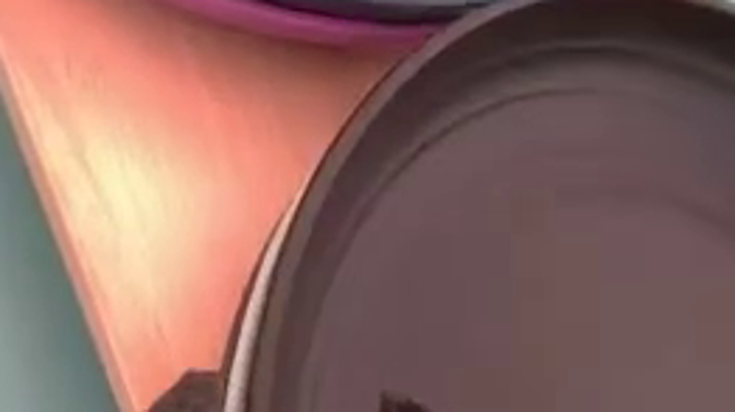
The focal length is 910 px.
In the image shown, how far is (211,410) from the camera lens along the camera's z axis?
9.3 centimetres

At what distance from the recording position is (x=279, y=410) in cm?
13.4

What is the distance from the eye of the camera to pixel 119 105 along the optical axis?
184 millimetres

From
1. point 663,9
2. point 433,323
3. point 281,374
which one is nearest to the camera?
point 281,374

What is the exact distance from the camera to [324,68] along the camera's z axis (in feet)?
0.682

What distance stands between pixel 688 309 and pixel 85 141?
0.417ft

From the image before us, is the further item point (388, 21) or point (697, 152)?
point (697, 152)

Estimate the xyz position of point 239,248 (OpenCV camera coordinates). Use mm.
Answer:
(-27, 9, 184)

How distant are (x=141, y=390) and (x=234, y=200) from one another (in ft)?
0.146

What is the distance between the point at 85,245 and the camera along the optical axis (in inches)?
6.72

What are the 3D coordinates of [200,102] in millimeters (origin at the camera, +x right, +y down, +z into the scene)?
(-36, -22, 192)

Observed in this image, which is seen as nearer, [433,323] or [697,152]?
[433,323]

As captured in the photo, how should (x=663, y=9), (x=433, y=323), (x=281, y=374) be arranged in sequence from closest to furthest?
(x=281, y=374) → (x=433, y=323) → (x=663, y=9)

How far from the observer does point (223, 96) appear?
19.5 cm

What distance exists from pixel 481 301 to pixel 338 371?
3.6cm

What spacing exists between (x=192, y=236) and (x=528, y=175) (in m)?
0.067

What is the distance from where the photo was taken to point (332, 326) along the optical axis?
152 millimetres

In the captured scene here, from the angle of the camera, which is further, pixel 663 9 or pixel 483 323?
pixel 663 9

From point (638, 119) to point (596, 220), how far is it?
25 millimetres

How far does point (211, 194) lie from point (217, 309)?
2.4cm

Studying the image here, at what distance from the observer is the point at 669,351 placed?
0.631ft

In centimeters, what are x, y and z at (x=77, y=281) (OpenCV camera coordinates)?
(-5.8, 1.5, 17.3)

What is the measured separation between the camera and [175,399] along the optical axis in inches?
3.73
